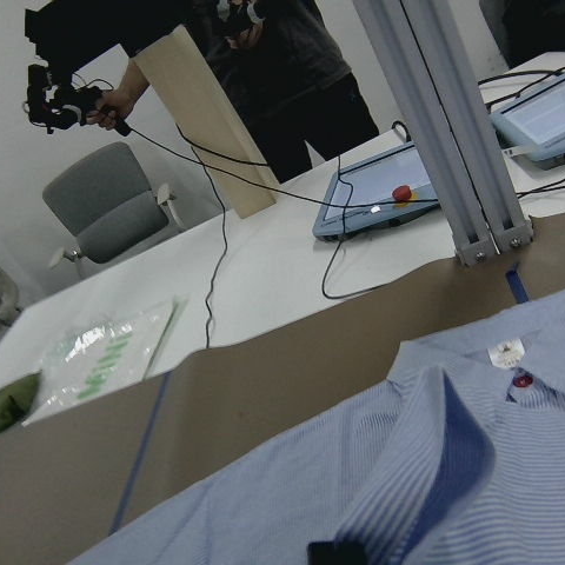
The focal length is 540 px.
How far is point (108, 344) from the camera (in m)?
1.057
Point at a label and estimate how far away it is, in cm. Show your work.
Location: (505, 356)
Opposite edges: (491, 360), (524, 349)
Apparent size = √((524 - 491)² + (360 - 349)²) = 35 px
Real size ≈ 2.6 cm
Depth = focal length × real size / apparent size = 540 × 2.6 / 35 = 40.1 cm
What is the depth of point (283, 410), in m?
0.505
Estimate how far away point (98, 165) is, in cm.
235.5
